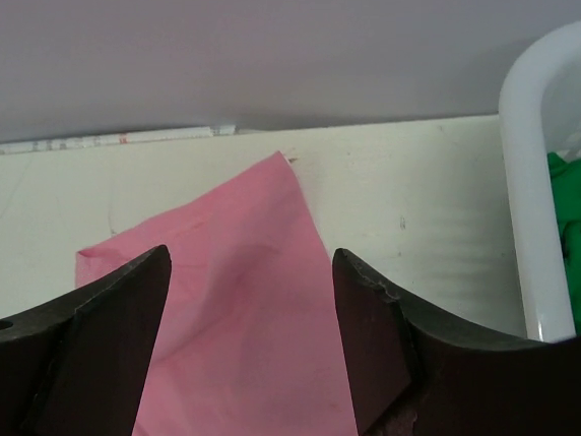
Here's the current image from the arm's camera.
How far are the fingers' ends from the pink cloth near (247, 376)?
Estimated at 12.0 centimetres.
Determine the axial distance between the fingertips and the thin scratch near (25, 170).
About 13.5 centimetres.
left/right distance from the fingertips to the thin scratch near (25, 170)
17.9 centimetres left.
